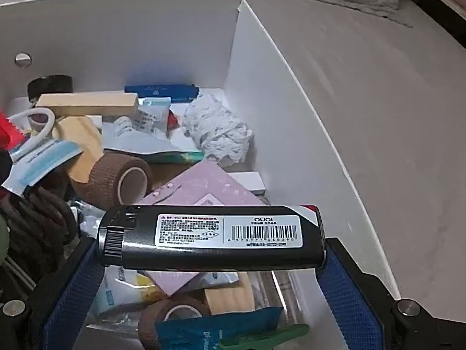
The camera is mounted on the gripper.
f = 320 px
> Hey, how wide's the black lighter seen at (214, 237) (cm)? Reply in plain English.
The span of the black lighter seen at (214, 237) from edge to edge is 2cm.
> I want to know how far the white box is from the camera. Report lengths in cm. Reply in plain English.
Seen from the camera, the white box lies at a depth of 29cm.
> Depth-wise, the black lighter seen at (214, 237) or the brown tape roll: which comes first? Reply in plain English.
Comparing the black lighter seen at (214, 237) and the brown tape roll, the smaller distance from the camera belongs to the black lighter.
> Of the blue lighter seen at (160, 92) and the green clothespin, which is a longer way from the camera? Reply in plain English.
In this photo, of the blue lighter seen at (160, 92) and the green clothespin, the more distant one is the blue lighter.
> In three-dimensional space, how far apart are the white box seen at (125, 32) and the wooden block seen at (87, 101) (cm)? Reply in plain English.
The wooden block lies at a distance from the white box of about 8cm.
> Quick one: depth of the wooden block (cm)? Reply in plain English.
The wooden block has a depth from the camera of 26cm.
